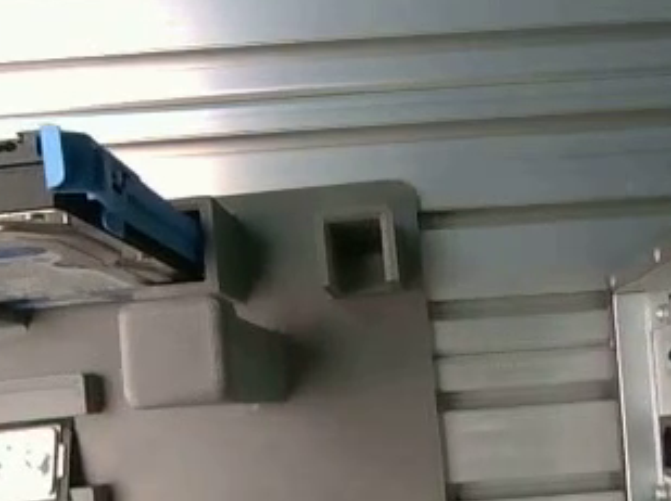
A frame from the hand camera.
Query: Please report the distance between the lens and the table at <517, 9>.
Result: 15.4 inches.
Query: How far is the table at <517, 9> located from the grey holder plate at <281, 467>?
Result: 9.0 inches.
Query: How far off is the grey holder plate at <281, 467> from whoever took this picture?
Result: 14.4 inches.
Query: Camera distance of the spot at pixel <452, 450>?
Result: 14.3 inches.
